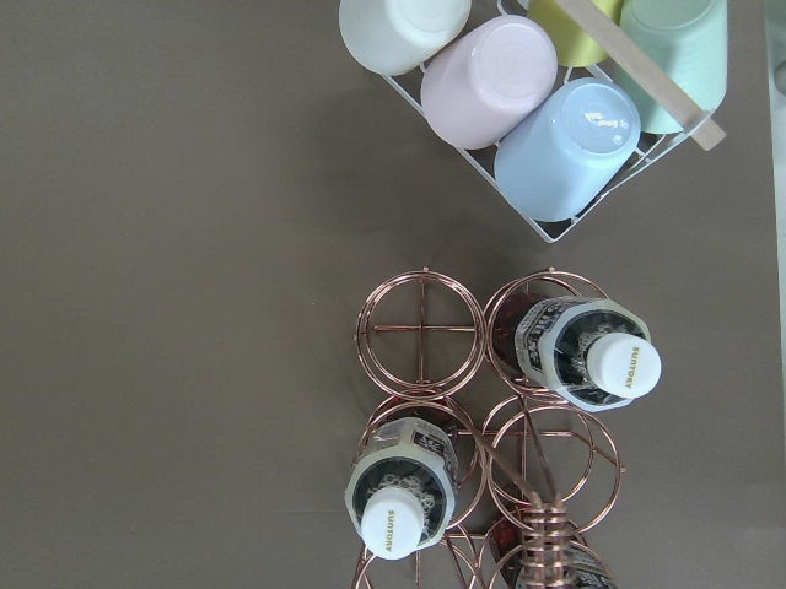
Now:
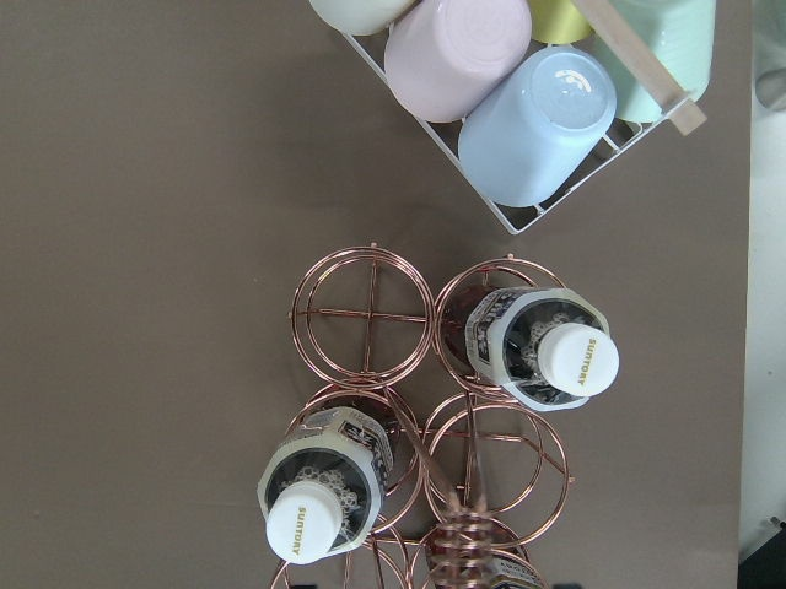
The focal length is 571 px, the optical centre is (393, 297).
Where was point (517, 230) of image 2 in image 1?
[553, 238]
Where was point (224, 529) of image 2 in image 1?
[302, 534]
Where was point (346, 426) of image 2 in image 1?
[417, 435]
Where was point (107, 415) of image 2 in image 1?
[189, 436]
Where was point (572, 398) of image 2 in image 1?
[620, 399]
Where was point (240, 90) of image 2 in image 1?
[286, 130]
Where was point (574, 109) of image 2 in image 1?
[602, 135]
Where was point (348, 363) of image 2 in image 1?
[405, 375]
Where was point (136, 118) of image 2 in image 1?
[194, 164]
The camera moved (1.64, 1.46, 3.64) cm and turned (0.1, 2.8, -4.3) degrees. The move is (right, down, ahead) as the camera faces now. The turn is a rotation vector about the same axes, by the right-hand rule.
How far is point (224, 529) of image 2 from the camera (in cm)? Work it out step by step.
Same point in image 1: (302, 534)
Lens distortion: small
Without the rotation = (302, 534) rotated by (-0.1, -2.8, 4.3) degrees = (255, 529)
Shift in x = 255 − 224 = 31 px
Pixels from centre = 255 − 393 = -138 px
Depth = (focal length × move right − pixels from centre × move ahead) / shift = (571 × 1.64 − (-138) × 3.64) / 31 = (936.44 − (-502.32)) / 31 = 1438.76 / 31 = 46.4 cm
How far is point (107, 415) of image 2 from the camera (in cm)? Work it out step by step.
Same point in image 1: (189, 436)
Lens distortion: small
Without the rotation = (189, 436) rotated by (-0.1, -2.8, 4.3) degrees = (147, 423)
Shift in x = 147 − 107 = 40 px
Pixels from centre = 147 − 393 = -246 px
Depth = (focal length × move right − pixels from centre × move ahead) / shift = (571 × 1.64 − (-246) × 3.64) / 40 = (936.44 − (-895.44)) / 40 = 1831.88 / 40 = 45.8 cm
